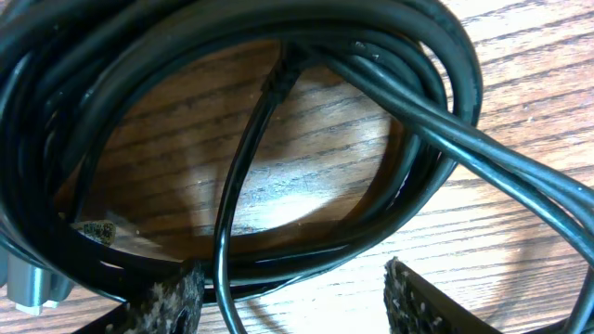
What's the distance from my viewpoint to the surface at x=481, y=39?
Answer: 0.086 metres
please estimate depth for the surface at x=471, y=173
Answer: 0.104 metres
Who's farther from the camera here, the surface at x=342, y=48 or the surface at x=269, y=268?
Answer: The surface at x=269, y=268
